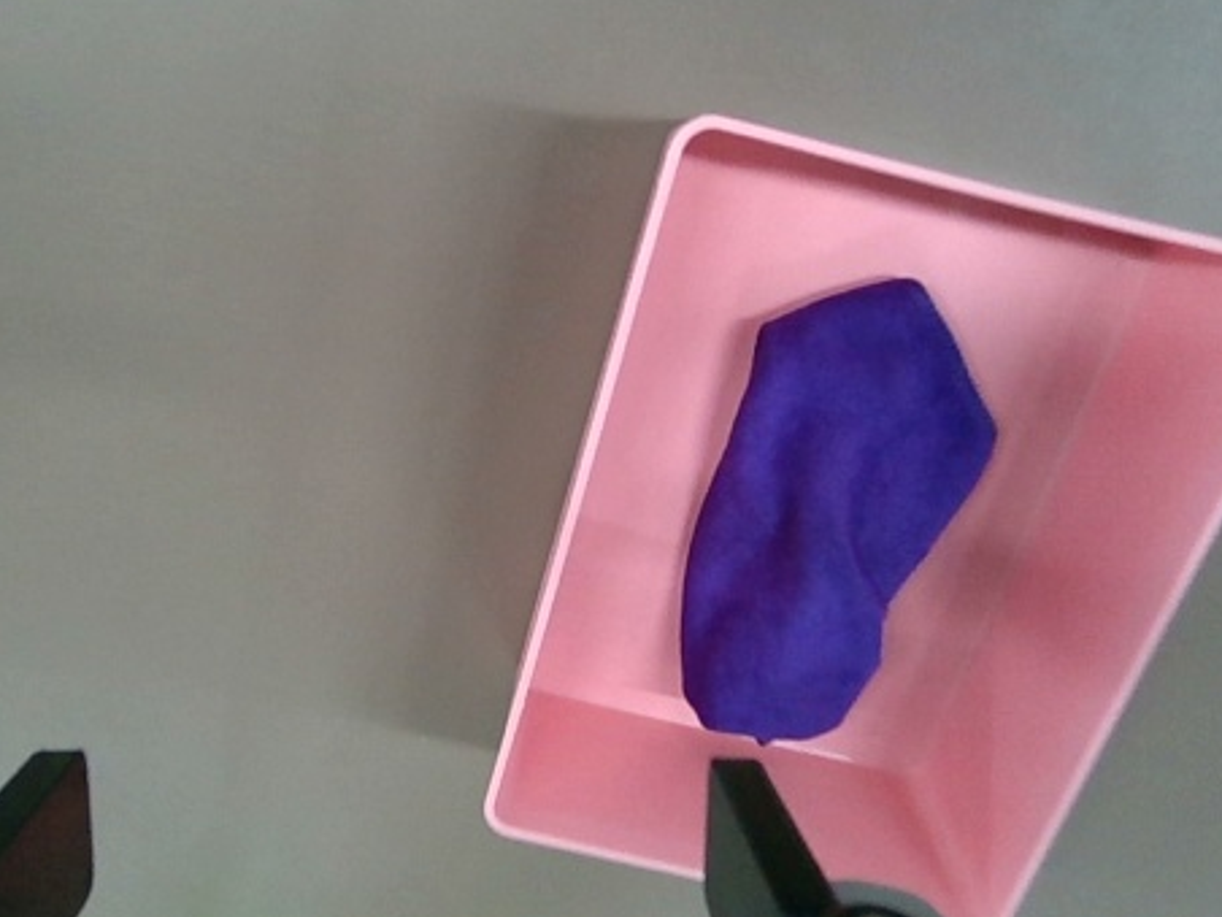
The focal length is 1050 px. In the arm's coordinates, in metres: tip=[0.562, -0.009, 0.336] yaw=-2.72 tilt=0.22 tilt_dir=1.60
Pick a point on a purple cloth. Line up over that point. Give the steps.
Purple cloth: at (861, 442)
Spot straight below the gripper: (510, 297)
Error right in the image ~ 0.159 m
Error up in the image ~ -0.060 m
Image right, in the arm's axes = (cos(yaw), sin(yaw)) = (cos(-2.72), sin(-2.72)) = (-0.912, -0.409)
Image up, in the arm's axes = (-sin(yaw), cos(yaw)) = (0.409, -0.912)
Move = error right * image right + error up * image up = 0.159 * (-0.912, -0.409) + (-0.060) * (0.409, -0.912) = (-0.170, -0.010) m
Goal = tip + move = (0.562, -0.009) + (-0.170, -0.010) = (0.392, -0.019) m
Distance to move = sqrt((-0.170)**2 + (-0.010)**2) = 0.170 m
Lined up before the move (within 0.02 m)? 0.170 >= 0.02, so no
